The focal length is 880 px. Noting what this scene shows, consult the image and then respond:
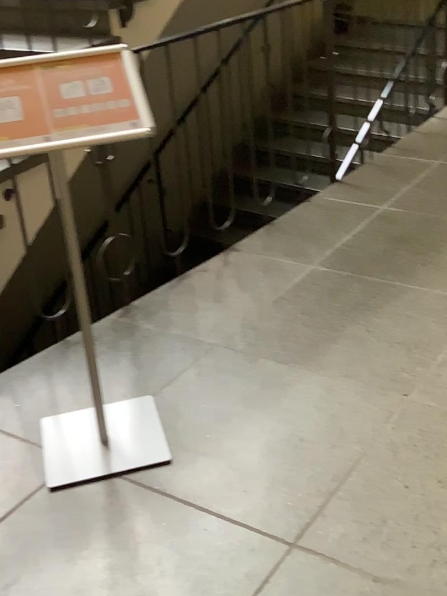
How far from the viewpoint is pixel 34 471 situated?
244cm

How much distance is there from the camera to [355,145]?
4.47m

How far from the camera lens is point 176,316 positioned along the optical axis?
10.3 ft

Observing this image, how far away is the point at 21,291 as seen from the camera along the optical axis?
10.9 ft

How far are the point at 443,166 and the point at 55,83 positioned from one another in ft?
8.74

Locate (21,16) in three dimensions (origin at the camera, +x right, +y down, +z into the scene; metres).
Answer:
(-0.94, -1.31, 4.07)

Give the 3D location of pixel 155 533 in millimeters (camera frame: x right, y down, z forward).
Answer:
(-162, 564, 2189)

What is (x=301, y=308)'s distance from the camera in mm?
3134

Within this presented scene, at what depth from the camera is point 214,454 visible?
8.02 feet

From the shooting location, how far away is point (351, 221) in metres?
3.78

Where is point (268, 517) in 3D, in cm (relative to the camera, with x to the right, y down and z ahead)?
(11, 53, 221)

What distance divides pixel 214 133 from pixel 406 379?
139 centimetres

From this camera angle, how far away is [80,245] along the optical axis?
3087 mm

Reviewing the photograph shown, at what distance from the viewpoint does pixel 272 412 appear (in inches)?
102
